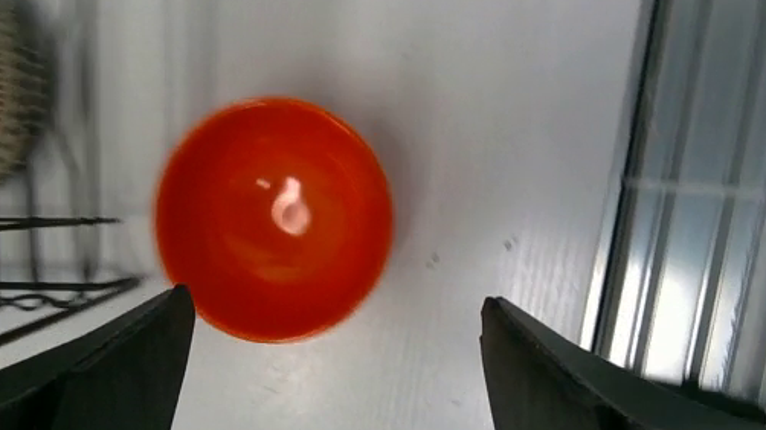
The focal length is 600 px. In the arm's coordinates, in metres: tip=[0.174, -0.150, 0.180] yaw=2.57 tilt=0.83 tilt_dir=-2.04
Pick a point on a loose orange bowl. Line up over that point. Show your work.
Loose orange bowl: pixel (273, 218)
Where the gripper would land: (378, 262)
Offset right in the image ~ -0.057 m
Offset up in the image ~ 0.018 m
Image right, in the arm's axes = (cos(yaw), sin(yaw)) = (cos(2.57), sin(2.57)) = (-0.841, 0.541)
Image up, in the arm's axes = (-sin(yaw), cos(yaw)) = (-0.541, -0.841)
Move = offset right * image right + offset up * image up = -0.057 * (-0.841, 0.541) + 0.018 * (-0.541, -0.841) = (0.038, -0.046) m
Target = tip + move = (0.174, -0.150) + (0.038, -0.046) = (0.212, -0.196) m
Distance to move = sqrt(0.038**2 + (-0.046)**2) = 0.060 m
Already lined up (within 0.02 m)? 0.060 >= 0.02, so no
